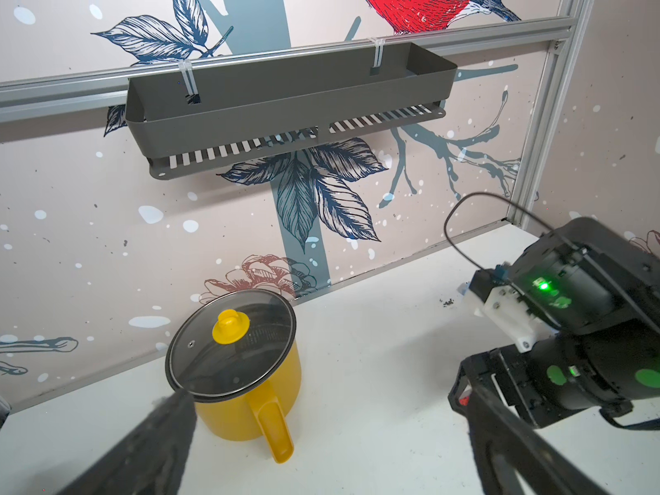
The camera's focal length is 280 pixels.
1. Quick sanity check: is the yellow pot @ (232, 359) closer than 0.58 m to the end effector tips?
Yes
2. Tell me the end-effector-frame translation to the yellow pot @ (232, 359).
Left by 0.118 m, then down by 0.189 m, then forward by 0.183 m
